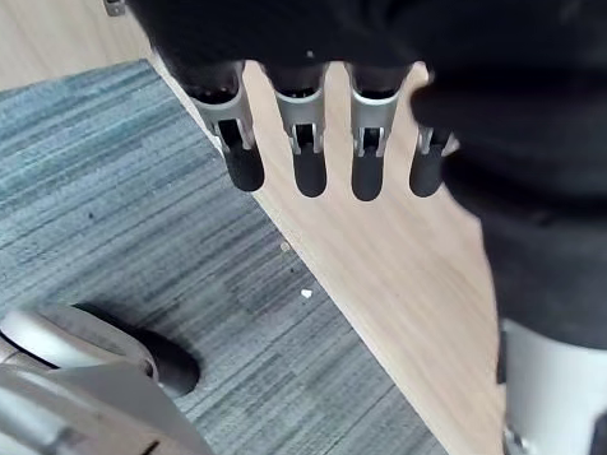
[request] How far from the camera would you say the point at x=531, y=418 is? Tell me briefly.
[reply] About 5.6 centimeters.
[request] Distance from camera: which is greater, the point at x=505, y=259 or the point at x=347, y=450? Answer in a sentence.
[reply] That would be the point at x=347, y=450.
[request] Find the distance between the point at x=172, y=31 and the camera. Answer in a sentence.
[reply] The depth is 7.2 centimeters.
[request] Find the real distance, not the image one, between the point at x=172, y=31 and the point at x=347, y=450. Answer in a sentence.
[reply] The distance is about 62.5 centimeters.
